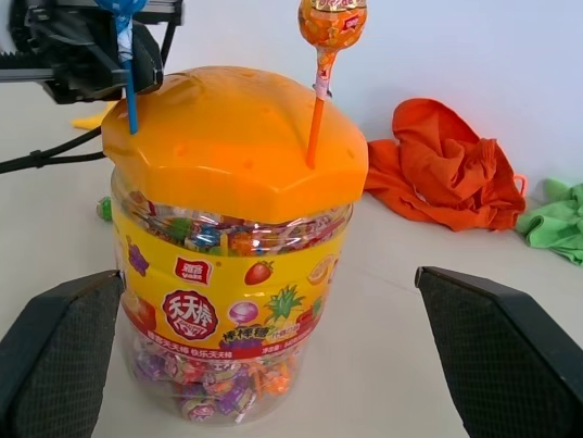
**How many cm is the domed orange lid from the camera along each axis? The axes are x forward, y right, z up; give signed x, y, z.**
(18.4, -1.3, 5.0)

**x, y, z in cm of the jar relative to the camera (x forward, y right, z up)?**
(20.8, -1.0, -0.6)

